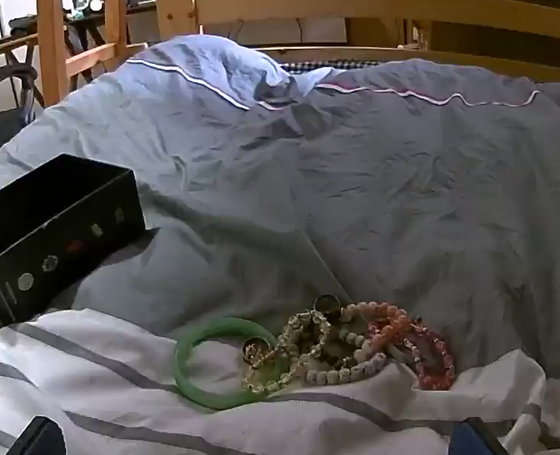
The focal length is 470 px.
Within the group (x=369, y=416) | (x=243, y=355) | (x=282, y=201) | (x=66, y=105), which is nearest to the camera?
(x=369, y=416)

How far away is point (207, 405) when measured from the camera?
0.274 meters

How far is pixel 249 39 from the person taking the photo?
2049mm

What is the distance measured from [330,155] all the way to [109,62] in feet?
2.527

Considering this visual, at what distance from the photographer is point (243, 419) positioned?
0.247m

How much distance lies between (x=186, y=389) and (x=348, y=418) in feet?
0.343

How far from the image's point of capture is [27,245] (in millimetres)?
334

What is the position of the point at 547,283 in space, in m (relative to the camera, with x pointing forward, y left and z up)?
(0.329, -0.213, -0.037)

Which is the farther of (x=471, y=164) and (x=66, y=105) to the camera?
(x=66, y=105)

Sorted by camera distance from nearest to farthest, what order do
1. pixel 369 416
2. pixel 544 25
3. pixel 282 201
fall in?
pixel 369 416 < pixel 282 201 < pixel 544 25

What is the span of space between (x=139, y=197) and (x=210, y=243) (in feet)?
0.371

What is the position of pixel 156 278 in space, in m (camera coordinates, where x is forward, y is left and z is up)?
(0.366, 0.099, -0.040)

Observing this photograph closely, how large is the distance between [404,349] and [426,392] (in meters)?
0.035

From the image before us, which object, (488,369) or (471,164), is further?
(471,164)

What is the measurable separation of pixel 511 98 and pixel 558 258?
431 millimetres

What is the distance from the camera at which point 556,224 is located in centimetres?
38.4

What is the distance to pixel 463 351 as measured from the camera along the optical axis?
281mm

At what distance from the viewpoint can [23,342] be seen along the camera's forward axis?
30.6 cm

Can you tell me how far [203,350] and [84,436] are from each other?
0.106m

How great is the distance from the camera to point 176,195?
1.462 feet

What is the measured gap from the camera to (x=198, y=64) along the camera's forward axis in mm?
762

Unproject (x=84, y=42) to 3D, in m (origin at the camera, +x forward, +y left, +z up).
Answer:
(1.856, 0.843, 0.846)

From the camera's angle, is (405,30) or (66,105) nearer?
(66,105)
